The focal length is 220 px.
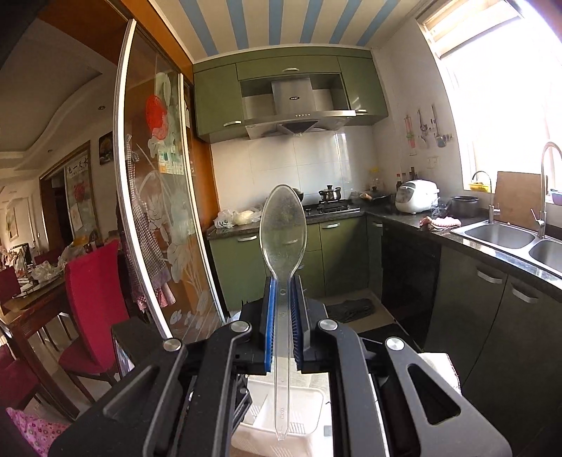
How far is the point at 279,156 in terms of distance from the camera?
2.062 metres

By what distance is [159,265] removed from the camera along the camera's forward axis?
3.068 ft

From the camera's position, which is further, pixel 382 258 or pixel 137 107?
pixel 382 258

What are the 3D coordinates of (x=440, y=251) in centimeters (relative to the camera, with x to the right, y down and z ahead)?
(73.3, 8.7, 77.8)

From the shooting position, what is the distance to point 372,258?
5.362ft

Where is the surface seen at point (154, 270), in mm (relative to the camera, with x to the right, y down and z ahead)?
(-577, 177, 870)

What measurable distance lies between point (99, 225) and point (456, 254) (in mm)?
3466

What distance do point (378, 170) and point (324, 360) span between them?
2361 mm

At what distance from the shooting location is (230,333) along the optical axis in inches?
2.67

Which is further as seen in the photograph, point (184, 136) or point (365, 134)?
point (365, 134)

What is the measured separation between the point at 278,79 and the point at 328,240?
4.895 ft

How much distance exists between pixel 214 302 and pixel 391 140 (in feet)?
7.077

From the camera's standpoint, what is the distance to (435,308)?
834mm

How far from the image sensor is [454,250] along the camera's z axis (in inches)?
26.94

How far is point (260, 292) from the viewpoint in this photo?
1.773 metres

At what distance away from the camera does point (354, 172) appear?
2107 mm

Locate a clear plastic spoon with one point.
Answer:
[283,232]

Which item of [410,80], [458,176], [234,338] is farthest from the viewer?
[410,80]
